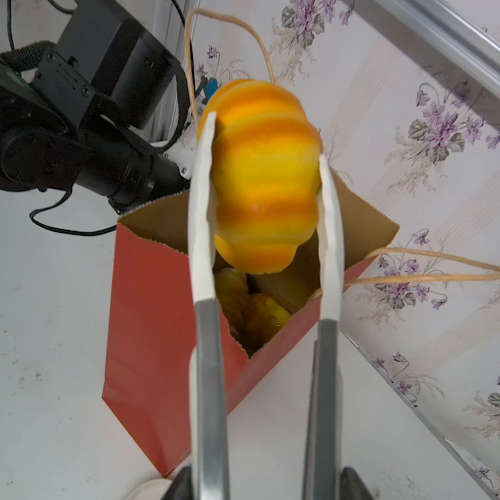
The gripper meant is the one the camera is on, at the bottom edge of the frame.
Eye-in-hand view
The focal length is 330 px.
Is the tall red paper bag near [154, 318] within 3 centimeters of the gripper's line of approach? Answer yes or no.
No
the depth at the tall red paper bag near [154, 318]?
The tall red paper bag near [154, 318] sits 20.9 centimeters from the camera.
